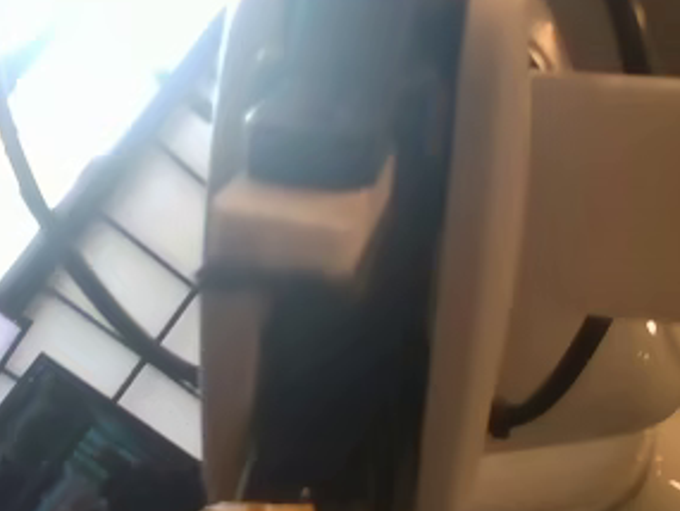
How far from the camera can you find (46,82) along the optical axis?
3.079 meters

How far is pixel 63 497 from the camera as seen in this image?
2.607m

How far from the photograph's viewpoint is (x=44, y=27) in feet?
10.040

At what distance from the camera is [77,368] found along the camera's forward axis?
10.029 ft

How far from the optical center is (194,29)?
327.0 cm

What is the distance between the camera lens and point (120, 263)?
126.68 inches

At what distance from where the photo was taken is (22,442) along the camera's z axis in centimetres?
257.6

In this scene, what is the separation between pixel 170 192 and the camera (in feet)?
10.707
